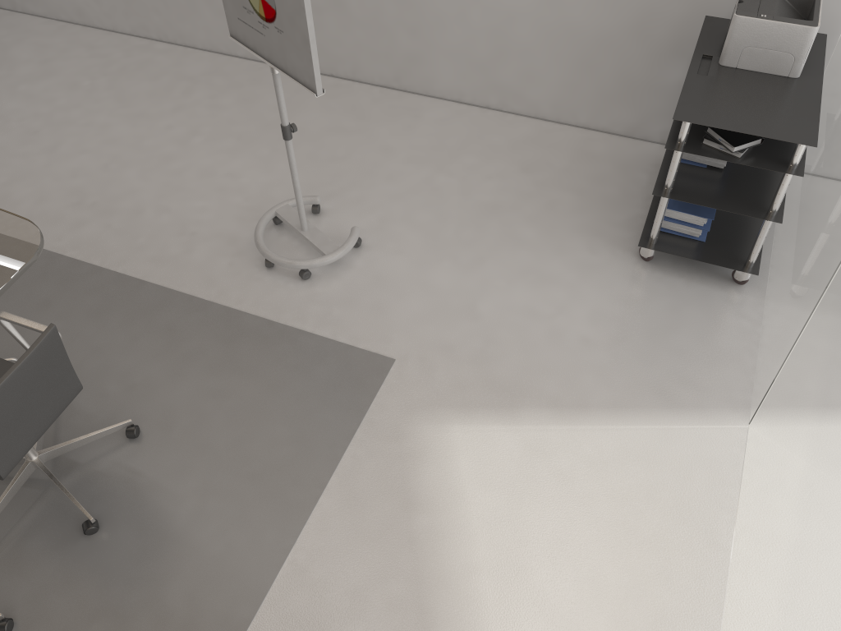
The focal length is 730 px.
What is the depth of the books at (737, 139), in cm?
313.5
